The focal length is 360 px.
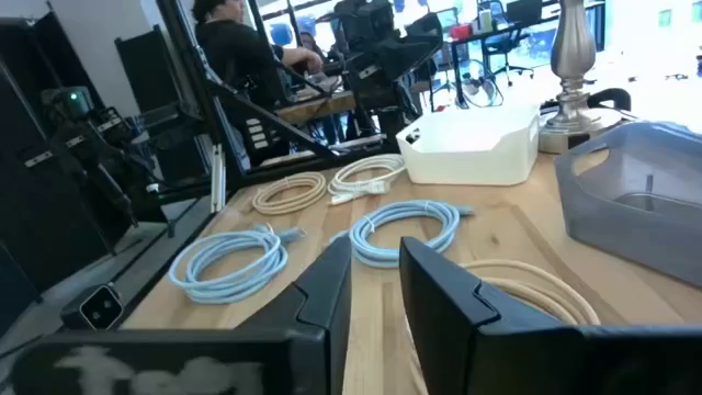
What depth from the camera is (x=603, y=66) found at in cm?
362.5

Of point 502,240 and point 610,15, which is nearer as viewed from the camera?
point 502,240

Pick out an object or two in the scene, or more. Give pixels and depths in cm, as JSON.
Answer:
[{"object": "beige coil", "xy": [539, 291], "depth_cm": 30.7}]

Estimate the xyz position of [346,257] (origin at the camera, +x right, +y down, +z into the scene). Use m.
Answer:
(-0.001, 0.016, 0.091)

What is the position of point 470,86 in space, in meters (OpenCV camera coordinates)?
(1.301, -1.180, 3.838)

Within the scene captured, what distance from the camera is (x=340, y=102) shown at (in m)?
1.759

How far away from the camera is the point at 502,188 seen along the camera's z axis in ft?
1.624

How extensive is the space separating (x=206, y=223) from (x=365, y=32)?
0.434 meters

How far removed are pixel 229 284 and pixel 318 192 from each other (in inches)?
10.35

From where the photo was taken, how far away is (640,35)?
3619mm

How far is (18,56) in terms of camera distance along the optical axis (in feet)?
8.111

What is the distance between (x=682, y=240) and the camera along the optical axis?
280 millimetres

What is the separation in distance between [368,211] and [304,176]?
0.774 feet

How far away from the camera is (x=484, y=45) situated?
12.097 feet

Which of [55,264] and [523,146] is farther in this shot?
[55,264]

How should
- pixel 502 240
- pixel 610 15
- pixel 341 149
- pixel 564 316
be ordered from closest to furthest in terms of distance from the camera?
pixel 564 316
pixel 502 240
pixel 341 149
pixel 610 15

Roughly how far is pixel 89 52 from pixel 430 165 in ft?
10.009

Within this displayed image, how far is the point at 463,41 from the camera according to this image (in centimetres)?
367.4
